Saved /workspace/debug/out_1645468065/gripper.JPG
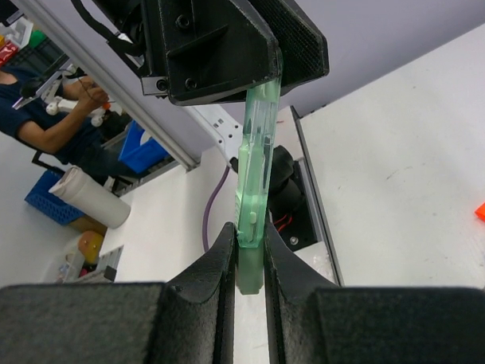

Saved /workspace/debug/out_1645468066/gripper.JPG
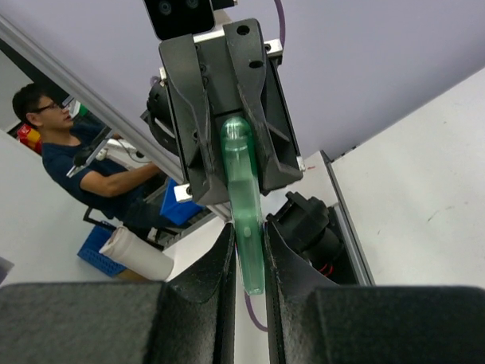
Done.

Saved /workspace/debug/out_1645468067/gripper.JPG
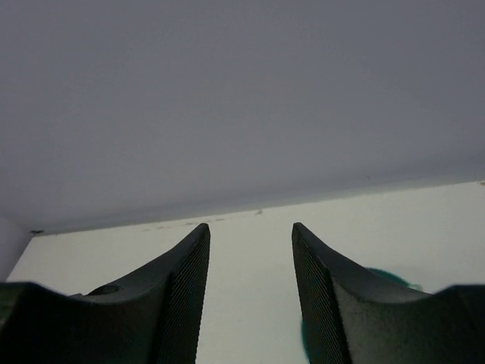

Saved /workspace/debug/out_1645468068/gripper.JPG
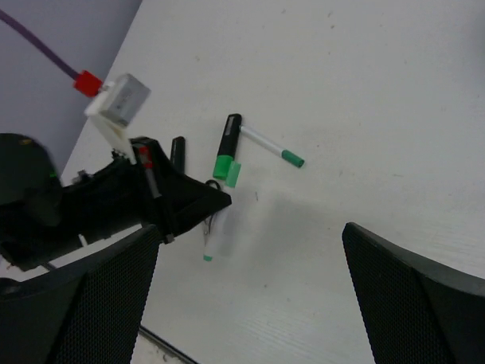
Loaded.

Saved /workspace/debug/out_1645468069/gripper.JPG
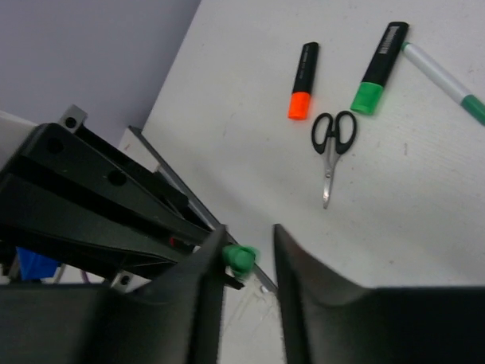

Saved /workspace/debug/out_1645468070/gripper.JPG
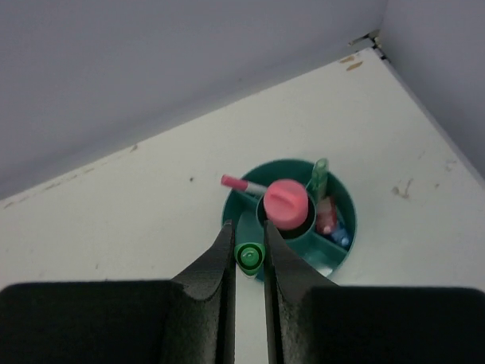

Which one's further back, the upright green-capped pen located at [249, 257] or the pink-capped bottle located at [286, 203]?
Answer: pink-capped bottle
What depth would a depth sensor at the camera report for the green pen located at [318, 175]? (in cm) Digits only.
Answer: 33.4
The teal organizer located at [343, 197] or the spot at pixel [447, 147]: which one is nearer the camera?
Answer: teal organizer located at [343, 197]
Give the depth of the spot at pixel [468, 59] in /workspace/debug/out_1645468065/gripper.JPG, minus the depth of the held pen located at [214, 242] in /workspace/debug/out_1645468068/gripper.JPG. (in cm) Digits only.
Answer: 11.8
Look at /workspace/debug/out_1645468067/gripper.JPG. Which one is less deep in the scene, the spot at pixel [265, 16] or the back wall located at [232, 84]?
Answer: spot at pixel [265, 16]
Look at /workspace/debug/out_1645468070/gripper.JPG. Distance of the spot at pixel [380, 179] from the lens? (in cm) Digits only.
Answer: 43.9
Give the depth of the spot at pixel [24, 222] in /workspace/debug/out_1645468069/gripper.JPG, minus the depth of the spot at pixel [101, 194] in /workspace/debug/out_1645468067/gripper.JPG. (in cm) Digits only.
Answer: -56.6
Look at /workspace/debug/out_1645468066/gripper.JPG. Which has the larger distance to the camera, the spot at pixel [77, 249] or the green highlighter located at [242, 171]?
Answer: spot at pixel [77, 249]
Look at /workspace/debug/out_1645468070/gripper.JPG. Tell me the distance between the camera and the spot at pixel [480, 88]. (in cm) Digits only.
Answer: 40.0
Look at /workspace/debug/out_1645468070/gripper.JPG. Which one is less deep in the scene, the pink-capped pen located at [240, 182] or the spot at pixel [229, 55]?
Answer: pink-capped pen located at [240, 182]
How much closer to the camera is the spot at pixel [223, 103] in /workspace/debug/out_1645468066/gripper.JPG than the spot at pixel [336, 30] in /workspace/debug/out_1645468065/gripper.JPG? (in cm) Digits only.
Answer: 45.2
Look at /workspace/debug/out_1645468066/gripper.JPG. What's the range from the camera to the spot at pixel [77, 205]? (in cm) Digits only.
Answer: 254.3
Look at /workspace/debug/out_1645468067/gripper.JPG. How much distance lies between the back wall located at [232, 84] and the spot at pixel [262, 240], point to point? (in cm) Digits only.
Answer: 28.6
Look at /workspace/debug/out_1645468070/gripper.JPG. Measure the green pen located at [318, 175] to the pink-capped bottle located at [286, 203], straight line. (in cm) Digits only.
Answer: 6.9
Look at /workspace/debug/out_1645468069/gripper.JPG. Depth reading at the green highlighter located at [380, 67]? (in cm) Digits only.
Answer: 33.3
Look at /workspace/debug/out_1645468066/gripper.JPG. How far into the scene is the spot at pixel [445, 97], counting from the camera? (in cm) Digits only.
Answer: 60.2
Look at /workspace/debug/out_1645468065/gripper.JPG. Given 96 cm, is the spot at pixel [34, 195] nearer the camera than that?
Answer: no
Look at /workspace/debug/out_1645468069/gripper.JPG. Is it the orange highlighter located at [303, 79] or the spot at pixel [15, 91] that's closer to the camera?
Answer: orange highlighter located at [303, 79]
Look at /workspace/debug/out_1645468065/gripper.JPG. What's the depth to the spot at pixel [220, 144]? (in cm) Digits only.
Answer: 47.8
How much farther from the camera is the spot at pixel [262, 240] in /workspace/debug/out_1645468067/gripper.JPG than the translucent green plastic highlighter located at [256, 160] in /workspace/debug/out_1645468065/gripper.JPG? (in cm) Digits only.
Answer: 47.2
